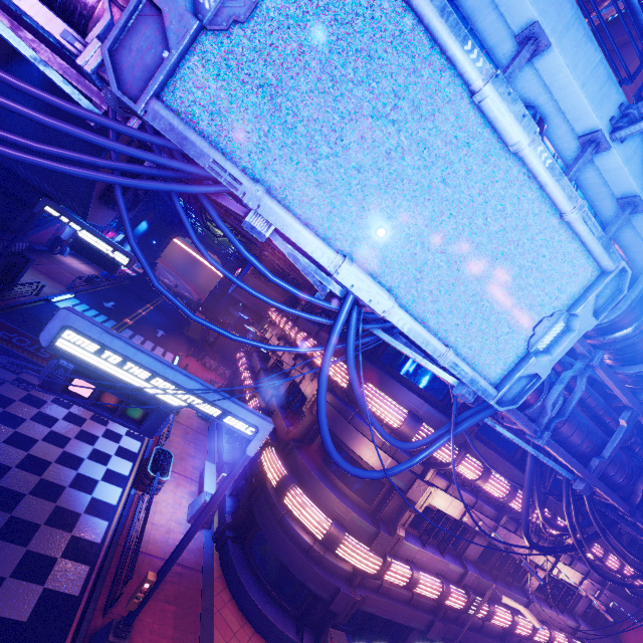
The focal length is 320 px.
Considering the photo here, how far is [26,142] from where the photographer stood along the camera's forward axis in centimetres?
416

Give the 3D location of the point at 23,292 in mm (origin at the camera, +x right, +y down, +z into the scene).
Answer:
(-21210, -2039, 22891)

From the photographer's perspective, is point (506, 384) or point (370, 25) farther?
point (506, 384)

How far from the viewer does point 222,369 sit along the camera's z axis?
34.8 m

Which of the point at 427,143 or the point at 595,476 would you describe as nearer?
the point at 427,143

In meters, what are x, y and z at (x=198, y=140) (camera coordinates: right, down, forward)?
(-1.33, -1.96, 3.47)

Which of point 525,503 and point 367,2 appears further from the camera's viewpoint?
point 525,503

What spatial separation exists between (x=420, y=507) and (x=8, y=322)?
24.1 meters

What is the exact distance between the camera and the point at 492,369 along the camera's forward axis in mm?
5469

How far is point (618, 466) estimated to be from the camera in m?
8.77

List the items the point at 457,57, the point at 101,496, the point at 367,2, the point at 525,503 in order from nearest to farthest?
1. the point at 367,2
2. the point at 457,57
3. the point at 525,503
4. the point at 101,496

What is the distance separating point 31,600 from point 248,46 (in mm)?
13210

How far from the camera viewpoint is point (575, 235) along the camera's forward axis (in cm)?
497

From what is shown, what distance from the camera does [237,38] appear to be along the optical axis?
3375 millimetres

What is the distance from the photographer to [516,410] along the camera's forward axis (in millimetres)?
6781

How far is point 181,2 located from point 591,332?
29.7 feet

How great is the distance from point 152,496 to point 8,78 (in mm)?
12709

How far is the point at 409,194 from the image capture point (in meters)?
4.25

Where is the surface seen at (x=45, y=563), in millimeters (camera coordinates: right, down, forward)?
(-7995, 7005, 9320)

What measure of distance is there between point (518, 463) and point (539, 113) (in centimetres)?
1382

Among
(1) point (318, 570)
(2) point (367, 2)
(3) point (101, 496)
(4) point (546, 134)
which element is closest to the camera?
(2) point (367, 2)

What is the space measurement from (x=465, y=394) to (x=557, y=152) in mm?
4888

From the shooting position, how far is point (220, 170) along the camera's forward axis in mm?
3596
